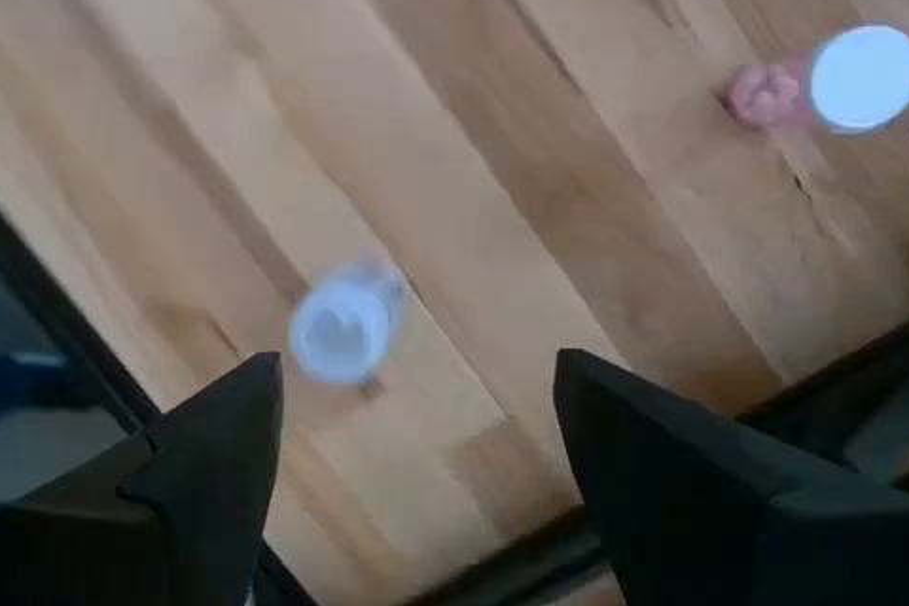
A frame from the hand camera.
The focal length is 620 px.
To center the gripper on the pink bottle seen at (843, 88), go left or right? right
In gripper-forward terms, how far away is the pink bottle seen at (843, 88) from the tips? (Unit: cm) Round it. 7 centimetres
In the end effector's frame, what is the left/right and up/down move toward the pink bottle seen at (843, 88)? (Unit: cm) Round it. right: 12 centimetres; up: 4 centimetres
